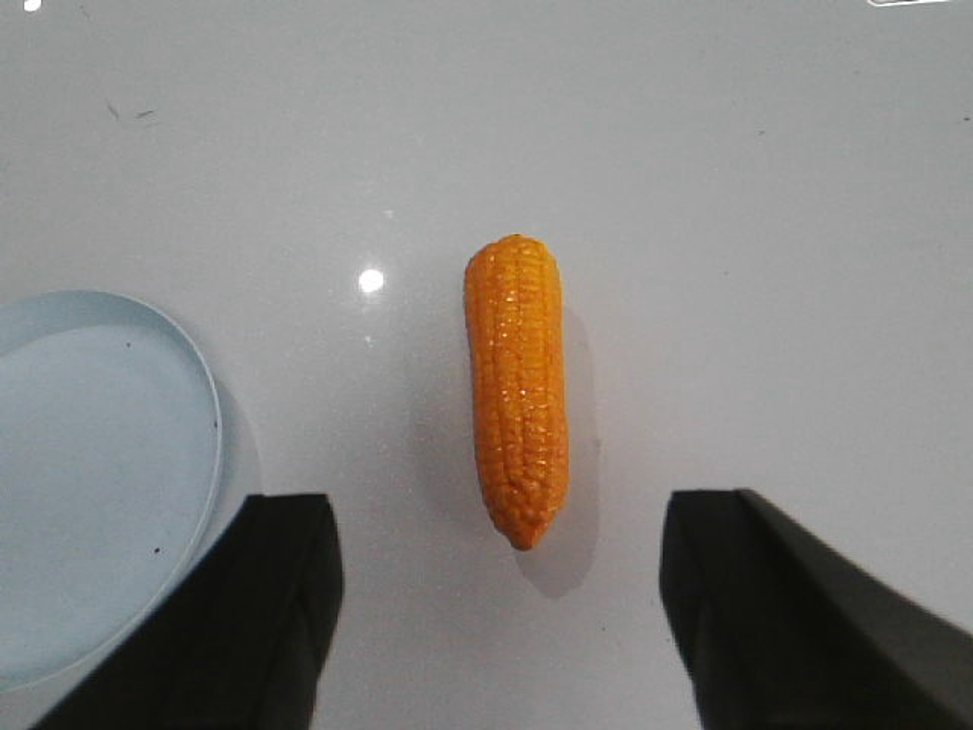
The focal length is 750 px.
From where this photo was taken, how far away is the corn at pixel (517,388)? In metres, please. Roughly 0.305m.
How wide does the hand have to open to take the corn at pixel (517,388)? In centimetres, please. About 3.9cm, judging by the image.
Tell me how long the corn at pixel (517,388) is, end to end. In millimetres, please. close to 135mm
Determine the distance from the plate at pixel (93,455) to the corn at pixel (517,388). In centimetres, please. Around 21.0cm, point to point.
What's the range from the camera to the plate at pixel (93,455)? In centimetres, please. 36.0cm.
